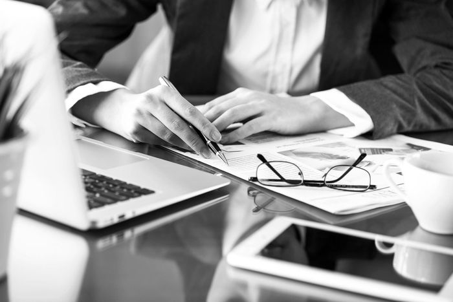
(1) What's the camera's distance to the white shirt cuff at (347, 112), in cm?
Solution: 119.9 centimeters
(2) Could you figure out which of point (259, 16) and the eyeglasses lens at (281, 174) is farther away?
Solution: Point (259, 16)
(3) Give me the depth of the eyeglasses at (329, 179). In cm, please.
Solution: 98.2 centimeters
